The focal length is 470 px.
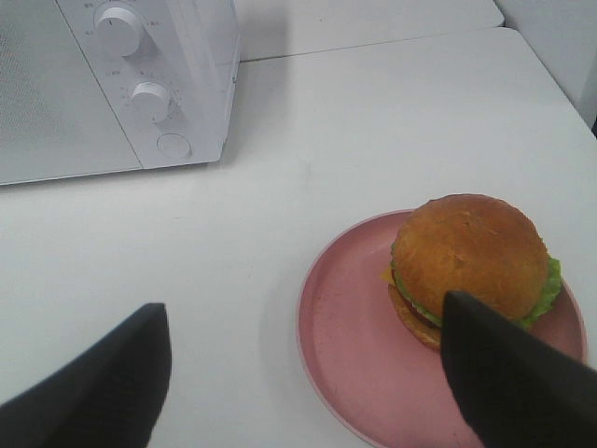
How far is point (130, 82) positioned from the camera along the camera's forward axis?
18.01 inches

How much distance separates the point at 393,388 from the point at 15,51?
438 millimetres

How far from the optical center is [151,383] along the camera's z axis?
0.116 m

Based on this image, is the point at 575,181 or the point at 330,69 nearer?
the point at 575,181

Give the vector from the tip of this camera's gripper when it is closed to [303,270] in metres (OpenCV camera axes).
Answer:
(0.004, 0.027, 0.312)

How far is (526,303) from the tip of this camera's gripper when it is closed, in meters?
0.236

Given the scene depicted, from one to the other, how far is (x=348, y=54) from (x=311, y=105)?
0.127 meters

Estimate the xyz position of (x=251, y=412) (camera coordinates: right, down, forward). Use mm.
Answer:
(-36, 153, 351)

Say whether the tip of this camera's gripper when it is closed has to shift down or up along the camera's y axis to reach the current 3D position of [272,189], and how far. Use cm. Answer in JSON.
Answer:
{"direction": "up", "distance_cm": 5.0}

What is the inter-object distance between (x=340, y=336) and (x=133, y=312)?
29.5cm

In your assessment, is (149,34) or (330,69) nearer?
(149,34)

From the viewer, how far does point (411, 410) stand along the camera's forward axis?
334 mm

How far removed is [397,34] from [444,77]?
0.128m

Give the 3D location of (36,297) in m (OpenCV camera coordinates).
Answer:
(-0.253, 0.087, 0.455)

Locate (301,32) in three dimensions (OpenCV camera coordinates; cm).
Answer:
(0.4, -27.2, 72.9)

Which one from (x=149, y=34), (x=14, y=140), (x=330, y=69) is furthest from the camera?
(x=330, y=69)

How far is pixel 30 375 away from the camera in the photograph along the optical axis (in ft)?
0.251

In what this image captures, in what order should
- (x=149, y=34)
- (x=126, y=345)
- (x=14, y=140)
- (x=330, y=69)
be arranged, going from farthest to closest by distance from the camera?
(x=330, y=69), (x=14, y=140), (x=149, y=34), (x=126, y=345)

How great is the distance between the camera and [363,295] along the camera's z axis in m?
0.400

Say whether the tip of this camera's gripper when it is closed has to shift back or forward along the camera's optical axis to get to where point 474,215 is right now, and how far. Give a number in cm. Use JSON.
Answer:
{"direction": "forward", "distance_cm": 20.4}

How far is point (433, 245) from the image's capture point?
316mm

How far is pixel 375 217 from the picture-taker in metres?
0.430

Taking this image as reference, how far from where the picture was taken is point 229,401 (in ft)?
1.177

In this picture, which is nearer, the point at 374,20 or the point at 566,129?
the point at 566,129

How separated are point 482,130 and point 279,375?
35.4cm

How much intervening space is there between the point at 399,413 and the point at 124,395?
0.279 m

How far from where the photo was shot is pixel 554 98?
1.827 feet
